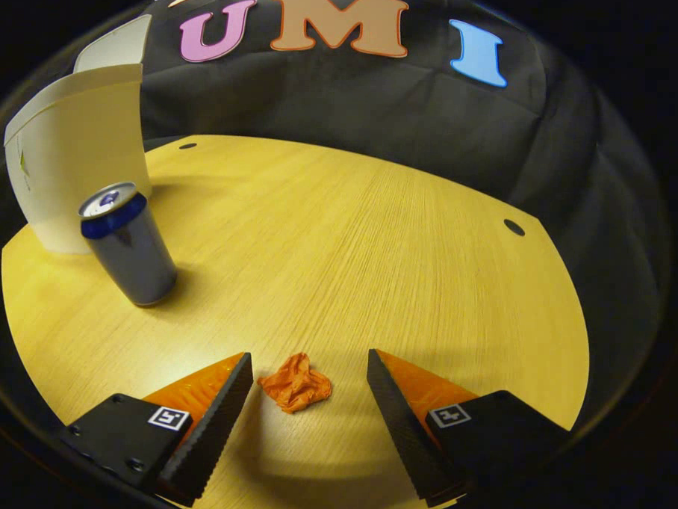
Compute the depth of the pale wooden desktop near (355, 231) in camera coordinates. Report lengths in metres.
0.298 meters
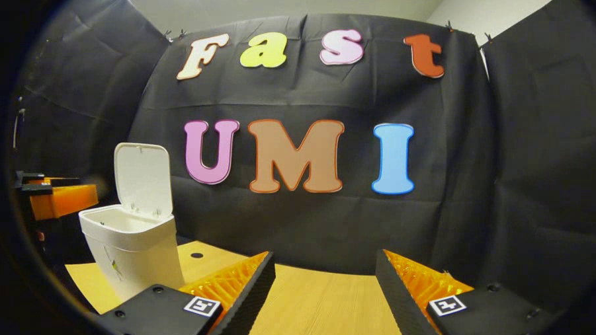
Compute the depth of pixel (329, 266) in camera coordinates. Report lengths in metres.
0.764 meters
